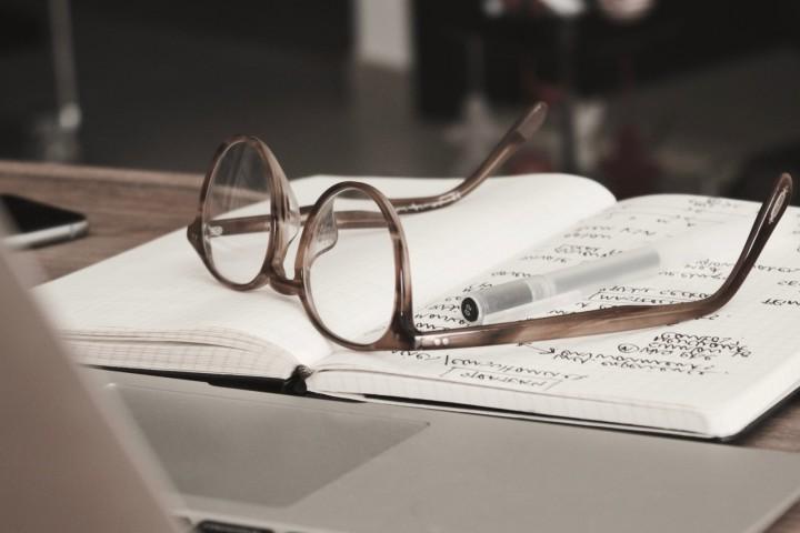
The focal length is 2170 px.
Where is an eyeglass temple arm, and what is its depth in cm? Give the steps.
Pixel: (622, 313)
Edge pixels: (412, 347), (789, 200)
Size in the image = √((789 - 412)² + (347 - 200)²) = 405 px
Real size ≈ 12.0 cm
Depth = focal length · real size / size in the image = 2170 · 12.0 / 405 = 64.3 cm
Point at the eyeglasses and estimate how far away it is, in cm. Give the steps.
Pixel: (382, 259)
Edge pixels: (187, 232), (733, 290)
Size in the image = √((733 - 187)² + (290 - 232)²) = 549 px
Real size ≈ 17.6 cm
Depth = focal length · real size / size in the image = 2170 · 17.6 / 549 = 69.6 cm
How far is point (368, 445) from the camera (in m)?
0.592
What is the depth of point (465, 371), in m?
0.627
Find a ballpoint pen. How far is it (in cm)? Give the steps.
Pixel: (595, 273)
Edge pixels: (461, 311), (737, 224)
Size in the image = √((737 - 461)² + (311 - 224)²) = 289 px
Real size ≈ 9.2 cm
Depth = focal length · real size / size in the image = 2170 · 9.2 / 289 = 69.1 cm
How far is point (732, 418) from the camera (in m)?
0.587
